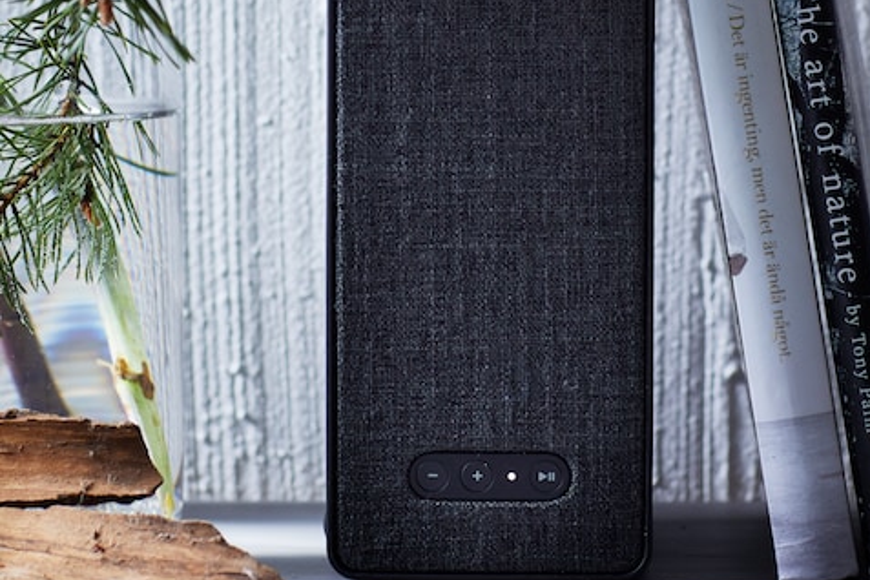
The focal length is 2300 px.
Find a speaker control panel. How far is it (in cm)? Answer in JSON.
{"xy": [489, 476], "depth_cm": 71.0}
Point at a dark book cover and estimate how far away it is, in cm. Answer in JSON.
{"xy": [845, 227], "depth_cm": 71.3}
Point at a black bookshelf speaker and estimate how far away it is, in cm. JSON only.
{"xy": [495, 97], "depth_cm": 71.0}
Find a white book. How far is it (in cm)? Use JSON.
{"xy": [757, 186], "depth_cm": 71.1}
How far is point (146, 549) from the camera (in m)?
0.684
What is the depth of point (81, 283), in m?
0.722
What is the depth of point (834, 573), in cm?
71.3
